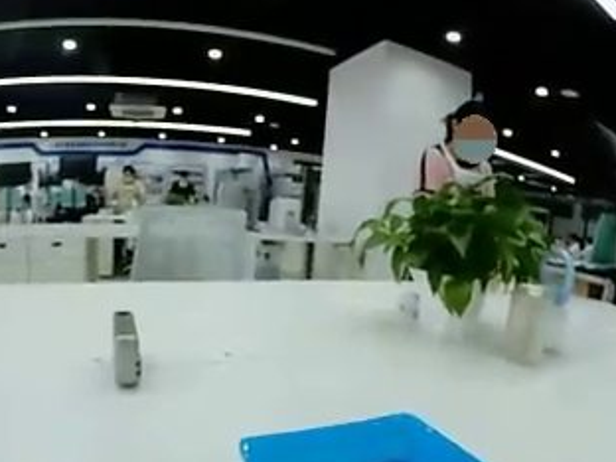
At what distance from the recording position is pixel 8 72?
3.533 meters

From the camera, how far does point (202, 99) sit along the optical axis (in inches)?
199.23

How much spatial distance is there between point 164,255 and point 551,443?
152.1 cm

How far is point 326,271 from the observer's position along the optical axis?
3555 millimetres

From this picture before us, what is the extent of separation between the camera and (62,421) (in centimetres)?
34.2

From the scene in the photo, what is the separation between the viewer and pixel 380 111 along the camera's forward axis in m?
3.127

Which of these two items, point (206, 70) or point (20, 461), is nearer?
point (20, 461)

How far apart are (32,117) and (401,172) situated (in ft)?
15.832

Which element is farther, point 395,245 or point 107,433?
point 395,245

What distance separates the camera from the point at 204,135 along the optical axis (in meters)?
5.223

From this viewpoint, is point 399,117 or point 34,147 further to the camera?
point 34,147

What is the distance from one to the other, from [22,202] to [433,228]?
517.4 centimetres

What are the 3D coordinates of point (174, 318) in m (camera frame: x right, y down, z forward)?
(-0.253, 0.163, 0.749)

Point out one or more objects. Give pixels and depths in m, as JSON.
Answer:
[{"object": "leafy green potted plant", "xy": [461, 243], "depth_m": 0.669}]

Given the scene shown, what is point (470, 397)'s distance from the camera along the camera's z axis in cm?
50.4

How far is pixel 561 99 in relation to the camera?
349.2 cm

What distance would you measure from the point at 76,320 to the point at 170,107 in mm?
4910

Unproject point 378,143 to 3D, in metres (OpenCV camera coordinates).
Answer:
(0.532, -0.677, 3.116)
